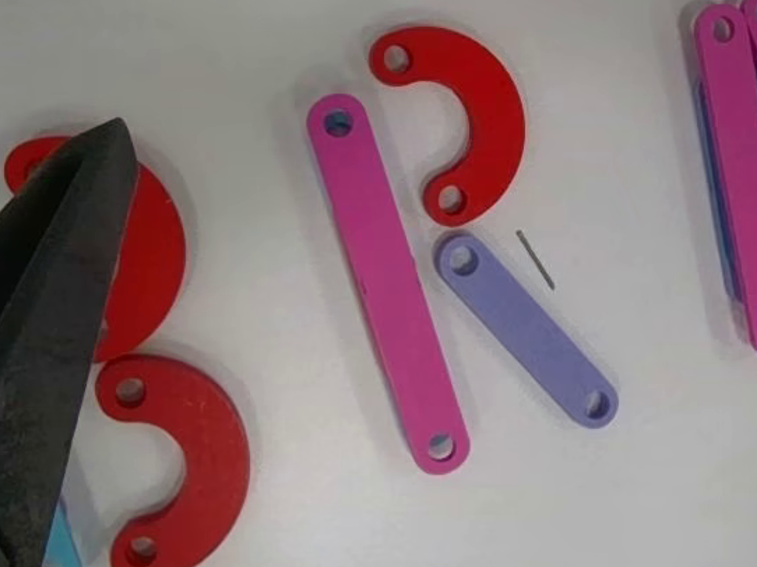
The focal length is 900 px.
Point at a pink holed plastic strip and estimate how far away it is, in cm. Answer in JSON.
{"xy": [369, 226], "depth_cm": 29.4}
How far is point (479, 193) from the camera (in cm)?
30.8
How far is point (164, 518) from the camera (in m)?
0.281
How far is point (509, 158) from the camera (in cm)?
30.9
